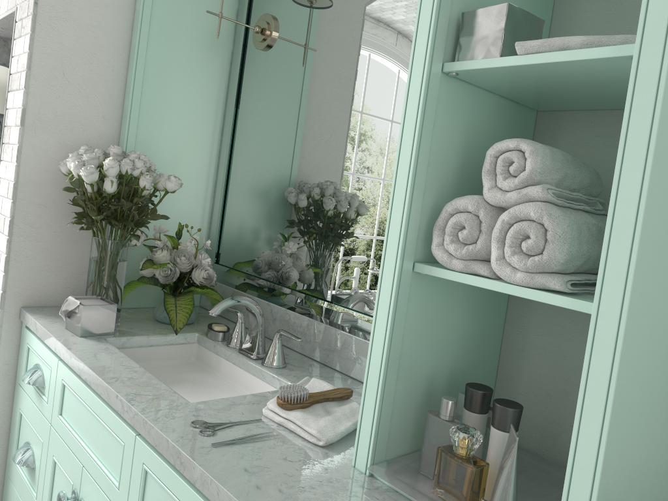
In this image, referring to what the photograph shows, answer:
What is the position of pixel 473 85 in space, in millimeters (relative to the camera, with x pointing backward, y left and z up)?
(-1268, -307, 308)

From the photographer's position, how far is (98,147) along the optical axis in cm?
226

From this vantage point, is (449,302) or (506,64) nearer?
(506,64)

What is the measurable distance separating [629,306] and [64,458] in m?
1.62

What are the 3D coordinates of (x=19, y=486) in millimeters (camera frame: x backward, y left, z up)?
(-2026, 1101, -914)

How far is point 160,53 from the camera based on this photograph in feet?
7.62

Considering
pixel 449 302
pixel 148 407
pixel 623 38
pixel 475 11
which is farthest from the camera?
pixel 148 407

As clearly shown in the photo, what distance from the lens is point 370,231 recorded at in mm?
1850

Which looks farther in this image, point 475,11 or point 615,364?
point 475,11

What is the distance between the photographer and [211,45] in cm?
247

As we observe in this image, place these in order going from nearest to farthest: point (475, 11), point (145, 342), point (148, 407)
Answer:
point (475, 11), point (148, 407), point (145, 342)

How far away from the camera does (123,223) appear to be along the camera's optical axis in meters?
2.07

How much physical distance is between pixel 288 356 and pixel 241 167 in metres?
0.85

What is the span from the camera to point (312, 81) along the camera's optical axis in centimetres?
213

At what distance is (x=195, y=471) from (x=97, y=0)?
1.81 meters

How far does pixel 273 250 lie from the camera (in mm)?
2228

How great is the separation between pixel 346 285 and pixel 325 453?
0.71 m

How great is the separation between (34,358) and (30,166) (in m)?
0.69

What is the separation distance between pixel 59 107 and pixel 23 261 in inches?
23.0

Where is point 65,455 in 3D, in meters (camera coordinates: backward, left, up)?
(-1.72, 0.80, -0.68)

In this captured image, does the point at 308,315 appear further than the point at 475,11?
Yes

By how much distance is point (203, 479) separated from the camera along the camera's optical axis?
113 cm

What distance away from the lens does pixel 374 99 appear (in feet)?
6.17
